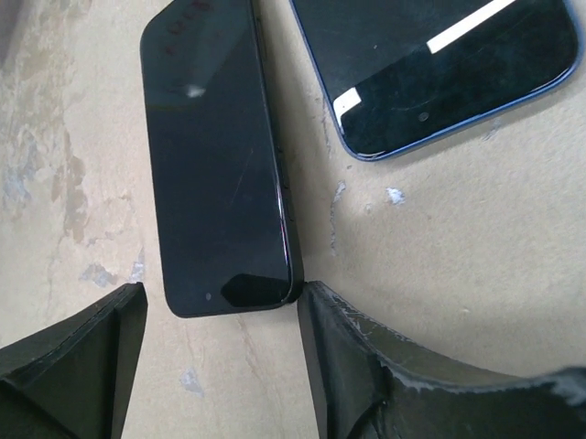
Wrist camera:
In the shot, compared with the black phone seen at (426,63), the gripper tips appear lower.
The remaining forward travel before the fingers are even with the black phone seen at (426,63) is 3.9 centimeters.
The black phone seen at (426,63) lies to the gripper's right.
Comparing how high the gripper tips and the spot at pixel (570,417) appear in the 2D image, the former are higher.
